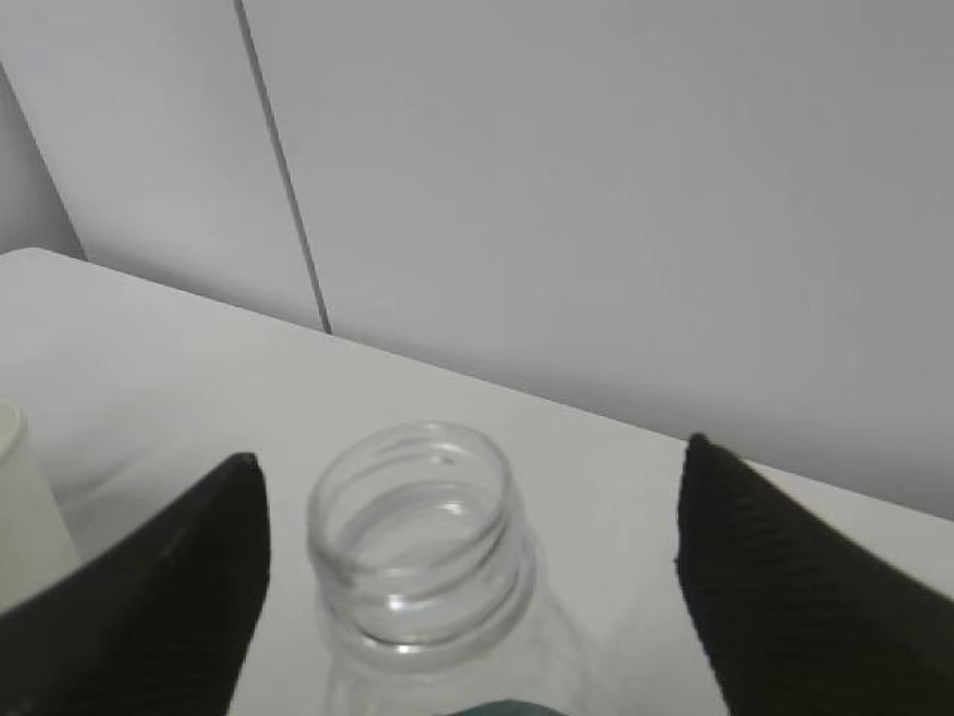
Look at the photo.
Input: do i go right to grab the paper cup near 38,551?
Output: no
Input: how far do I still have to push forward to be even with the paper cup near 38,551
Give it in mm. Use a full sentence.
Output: Looking down the gripper's axis, the fingertips are behind the paper cup near 38,551 by 156 mm.
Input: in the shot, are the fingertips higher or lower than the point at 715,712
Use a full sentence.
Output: In the shot, the fingertips appear higher than the point at 715,712.
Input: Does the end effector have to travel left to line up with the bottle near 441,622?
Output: yes
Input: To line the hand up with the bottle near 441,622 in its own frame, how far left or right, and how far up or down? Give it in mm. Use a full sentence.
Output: In the gripper frame, pointing the fingers straight at the bottle near 441,622 calls for a shift of 11 mm left and 150 mm down.
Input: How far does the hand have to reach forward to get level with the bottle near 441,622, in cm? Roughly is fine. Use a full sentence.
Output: Along where the gripper points, the separation between its tips and the bottle near 441,622 is 11 cm.
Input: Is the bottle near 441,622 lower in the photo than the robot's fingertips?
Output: Yes.
